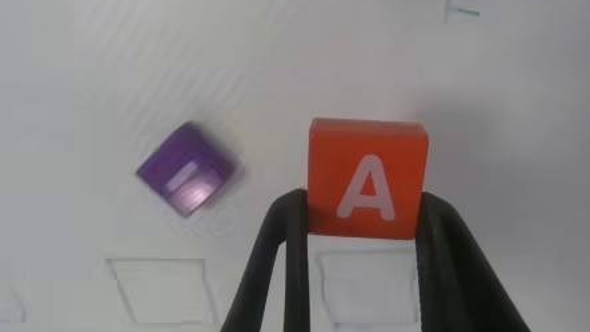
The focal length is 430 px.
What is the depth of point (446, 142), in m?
0.191
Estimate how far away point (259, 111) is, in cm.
18.8
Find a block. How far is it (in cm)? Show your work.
Pixel: (368, 179)
Edge pixels: (363, 236), (370, 120)
Span in the image = √((370 − 363)² + (236 − 120)²) = 116 px
True span ≈ 3.2 cm
Depth = focal length × true span / span in the image = 430 × 3.2 / 116 = 11.9 cm
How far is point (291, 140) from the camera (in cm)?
19.4
